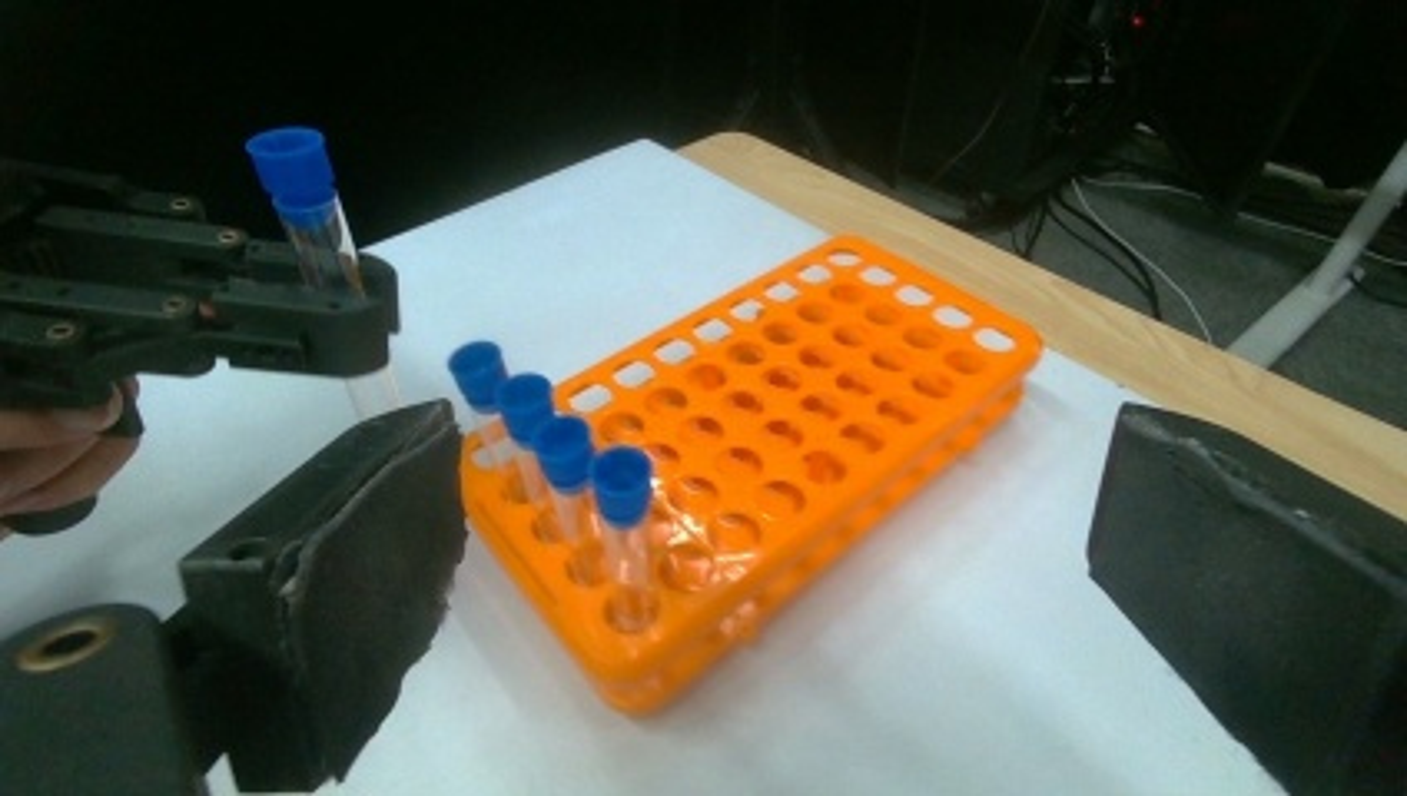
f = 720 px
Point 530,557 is 4.9 cm above the table.
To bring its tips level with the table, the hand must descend 17.4 cm.
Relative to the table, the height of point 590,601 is 4.9 cm.
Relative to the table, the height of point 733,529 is 4.5 cm.
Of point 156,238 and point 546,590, point 546,590 is lower.
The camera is 25.7 cm above the table.
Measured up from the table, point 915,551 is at 0.0 cm.
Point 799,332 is 4.8 cm above the table.
